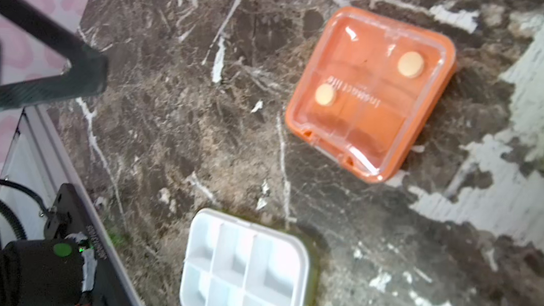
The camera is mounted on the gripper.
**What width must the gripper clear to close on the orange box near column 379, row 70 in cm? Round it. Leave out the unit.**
7

